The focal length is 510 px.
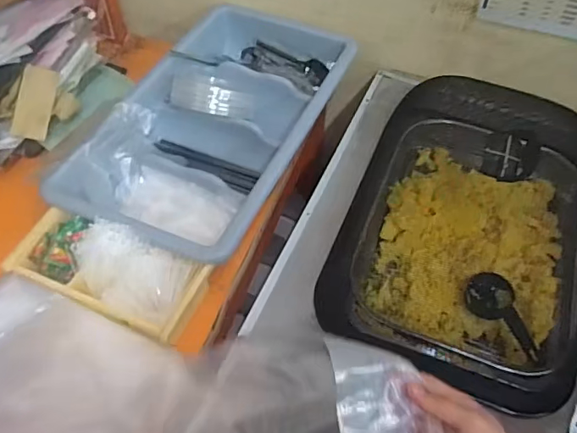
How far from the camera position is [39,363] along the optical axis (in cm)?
56.1

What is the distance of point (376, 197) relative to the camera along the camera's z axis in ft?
2.209

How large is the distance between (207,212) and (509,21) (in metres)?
0.544

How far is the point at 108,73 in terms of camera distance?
3.078 feet

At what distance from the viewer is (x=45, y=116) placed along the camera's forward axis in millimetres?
775

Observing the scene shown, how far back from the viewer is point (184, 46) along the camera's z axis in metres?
0.856

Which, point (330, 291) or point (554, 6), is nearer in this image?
point (330, 291)

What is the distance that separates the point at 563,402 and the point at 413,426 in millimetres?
286

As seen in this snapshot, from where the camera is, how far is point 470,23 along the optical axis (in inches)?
31.19

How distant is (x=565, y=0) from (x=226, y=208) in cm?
56.5

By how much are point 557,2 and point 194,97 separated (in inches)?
21.72

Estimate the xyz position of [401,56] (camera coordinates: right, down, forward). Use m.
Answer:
(0.202, -0.285, 0.892)

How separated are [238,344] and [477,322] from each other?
0.293m

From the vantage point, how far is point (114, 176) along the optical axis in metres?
0.746

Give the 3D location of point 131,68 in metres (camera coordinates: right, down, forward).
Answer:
(-0.289, -0.275, 0.952)

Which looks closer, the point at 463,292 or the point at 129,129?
the point at 463,292

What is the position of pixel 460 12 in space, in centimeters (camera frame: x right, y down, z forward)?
(27.3, -32.3, 78.6)

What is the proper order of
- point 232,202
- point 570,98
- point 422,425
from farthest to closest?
point 570,98 → point 232,202 → point 422,425

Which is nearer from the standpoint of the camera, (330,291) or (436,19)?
(330,291)

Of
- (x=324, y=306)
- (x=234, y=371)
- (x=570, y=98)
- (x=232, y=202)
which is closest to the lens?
(x=234, y=371)

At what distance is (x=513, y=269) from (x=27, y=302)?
0.610 m

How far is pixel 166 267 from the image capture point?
2.071 feet

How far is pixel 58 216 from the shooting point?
2.186 ft
